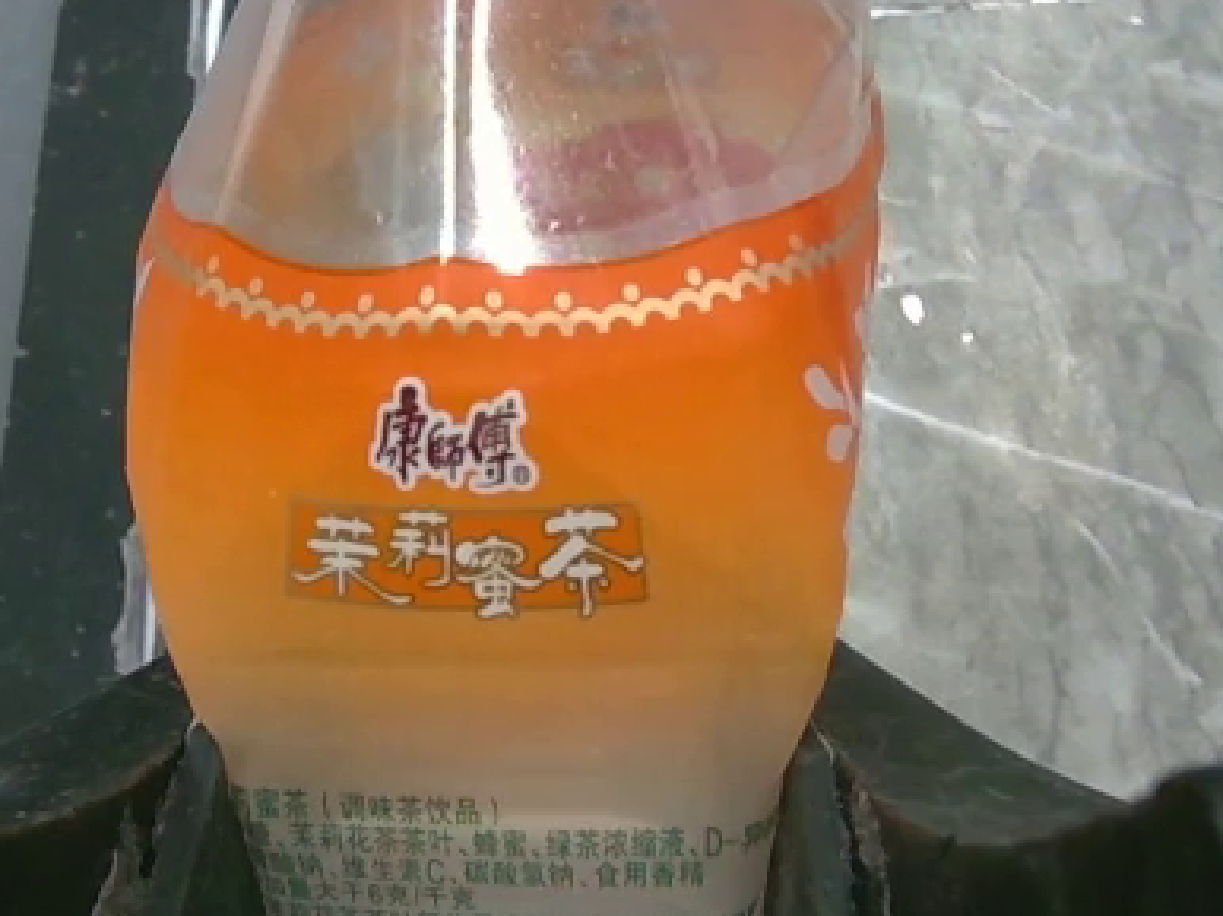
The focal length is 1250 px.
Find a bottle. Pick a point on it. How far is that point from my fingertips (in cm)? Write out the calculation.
Where the fingertips would meet: at (536, 564), depth ≈ 14.9 cm
Bottle: at (505, 280), depth ≈ 7.9 cm
Forward = object depth − fingertip depth = 7.9 − 14.9 = -7.0 cm
Right of the fingertips ≈ 0.1 cm
Down from the fingertips ≈ -2.7 cm
Distance = √(forward² + right² + down²) = √((-7.0)² + 0.1² + (-2.7)²) = 7.5 cm
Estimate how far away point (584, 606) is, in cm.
7.9
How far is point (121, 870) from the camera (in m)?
0.04
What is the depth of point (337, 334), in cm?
8.0
